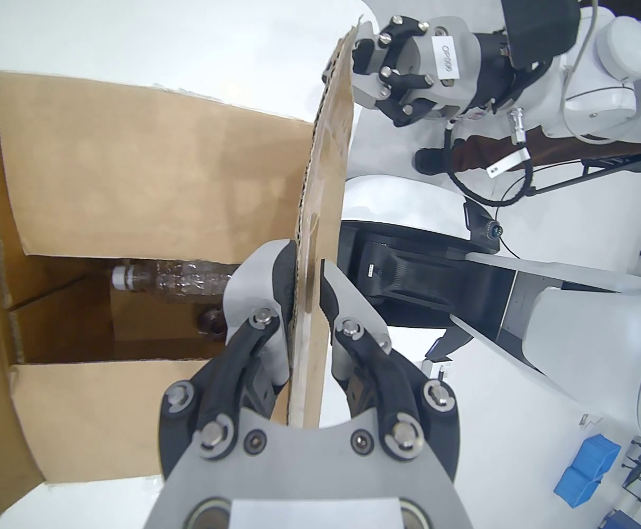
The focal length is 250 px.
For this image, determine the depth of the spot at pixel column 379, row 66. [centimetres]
20.5 cm
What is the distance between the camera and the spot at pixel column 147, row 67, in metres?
0.269 m
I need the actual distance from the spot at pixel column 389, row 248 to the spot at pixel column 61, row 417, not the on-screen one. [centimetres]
71.5 cm
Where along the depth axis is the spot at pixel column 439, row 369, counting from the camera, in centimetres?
130.8 cm
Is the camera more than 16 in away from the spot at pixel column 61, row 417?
no
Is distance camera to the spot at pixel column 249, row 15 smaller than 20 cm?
no
